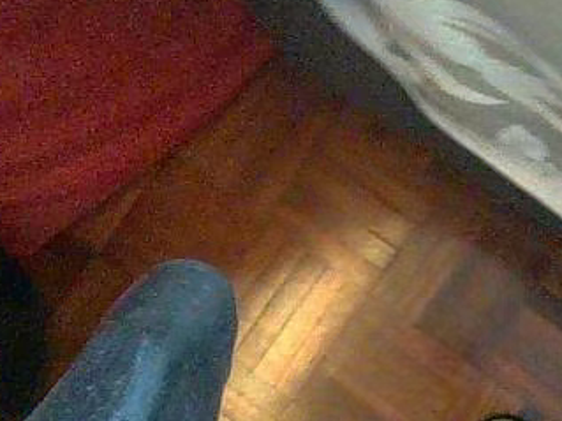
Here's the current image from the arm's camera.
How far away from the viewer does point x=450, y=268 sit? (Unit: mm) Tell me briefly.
From the lens, point x=450, y=268 is about 643 millimeters away.
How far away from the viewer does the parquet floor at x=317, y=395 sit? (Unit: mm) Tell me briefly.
From the lens, the parquet floor at x=317, y=395 is about 654 millimeters away.
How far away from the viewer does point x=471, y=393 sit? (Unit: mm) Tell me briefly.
From the lens, point x=471, y=393 is about 615 millimeters away.
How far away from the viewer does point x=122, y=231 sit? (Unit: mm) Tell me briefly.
From the lens, point x=122, y=231 is about 745 millimeters away.
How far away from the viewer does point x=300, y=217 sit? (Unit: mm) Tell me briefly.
From the lens, point x=300, y=217 is about 694 millimeters away.
